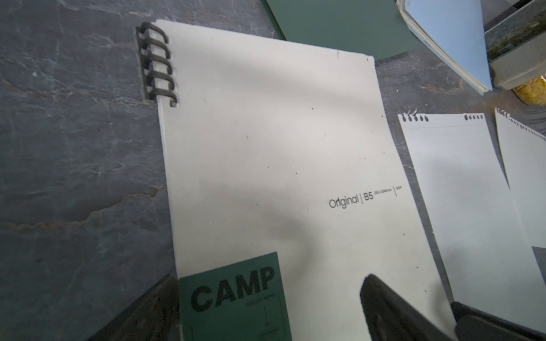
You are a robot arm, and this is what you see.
At a constant speed, which of the dark green notebook located at x=363, y=26 or the cream notebook located at x=291, y=198 would the camera reach sooner if heading straight for it?
The cream notebook.
Advising a photographer using on-camera flash on two matching objects: which risks being underexposed, the dark green notebook located at x=363, y=26 or the cream notebook located at x=291, y=198?
The dark green notebook.
To put the dark green notebook located at x=363, y=26 at the image centre by turning the camera, should the camera turn left or right?
Right.
